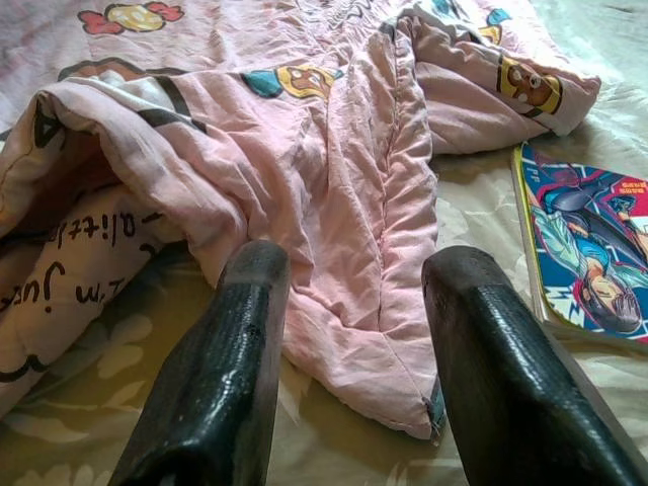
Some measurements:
[request] is pixel (632, 337) nearer to camera compared to pixel (632, 147)
a. Yes
b. No
[reply] a. Yes
[request] is pixel (546, 252) nearer to camera compared to pixel (307, 280)
a. Yes
b. No
[reply] b. No
[request] is pixel (609, 266) nearer to camera compared to pixel (592, 48)
a. Yes
b. No
[reply] a. Yes
[request] How far back from the lens is pixel (582, 313)?
a. 31.2 centimeters
b. 50.1 centimeters
c. 80.4 centimeters
d. 19.5 centimeters
[reply] a. 31.2 centimeters
[request] Using depth, how far is pixel (546, 252) from pixel (632, 337)?
a. 15.2 centimeters
b. 8.7 centimeters
[reply] b. 8.7 centimeters
[request] How much is the distance from pixel (632, 147) to pixel (582, 313)?
a. 17.7 centimeters
b. 49.1 centimeters
c. 29.5 centimeters
d. 10.6 centimeters
[reply] c. 29.5 centimeters
